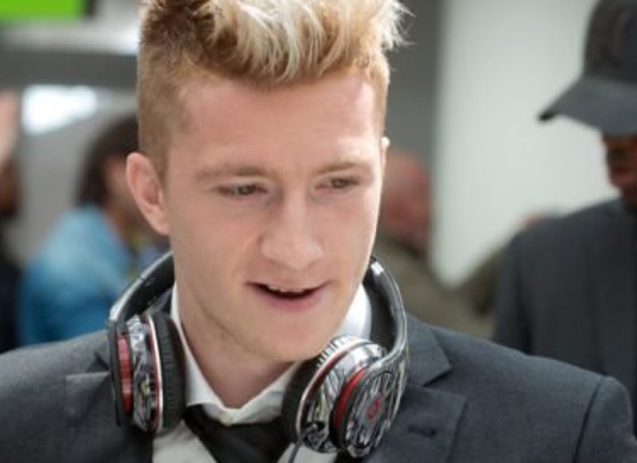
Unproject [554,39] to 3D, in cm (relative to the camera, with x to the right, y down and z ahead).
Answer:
(96, -77, 756)

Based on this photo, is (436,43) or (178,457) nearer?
(178,457)

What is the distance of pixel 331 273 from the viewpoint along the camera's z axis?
2.41 metres

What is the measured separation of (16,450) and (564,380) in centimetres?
77

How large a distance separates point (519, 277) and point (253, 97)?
70.5 inches

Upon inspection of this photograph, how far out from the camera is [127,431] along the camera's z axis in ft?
8.41

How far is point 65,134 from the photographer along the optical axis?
8.69 m

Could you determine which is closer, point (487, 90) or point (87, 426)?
point (87, 426)

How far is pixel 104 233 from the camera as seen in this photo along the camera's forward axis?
5.95m

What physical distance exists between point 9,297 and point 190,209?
417 centimetres

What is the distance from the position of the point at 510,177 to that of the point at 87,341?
5.02 m

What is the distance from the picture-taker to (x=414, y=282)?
5363 mm

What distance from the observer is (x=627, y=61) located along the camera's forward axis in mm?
3947

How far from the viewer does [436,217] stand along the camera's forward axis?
7852 mm

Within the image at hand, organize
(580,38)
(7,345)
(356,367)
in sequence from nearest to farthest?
(356,367) < (7,345) < (580,38)

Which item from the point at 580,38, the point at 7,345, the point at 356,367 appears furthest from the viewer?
the point at 580,38

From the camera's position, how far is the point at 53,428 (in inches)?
104

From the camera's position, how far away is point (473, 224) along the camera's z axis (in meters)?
7.72

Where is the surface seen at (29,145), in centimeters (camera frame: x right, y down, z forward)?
(-133, -40, 867)

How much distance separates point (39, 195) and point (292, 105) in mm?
6336

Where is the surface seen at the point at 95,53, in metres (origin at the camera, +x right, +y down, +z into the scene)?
(-1.03, -0.82, 8.74)

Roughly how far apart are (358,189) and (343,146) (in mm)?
62

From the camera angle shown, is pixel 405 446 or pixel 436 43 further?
pixel 436 43
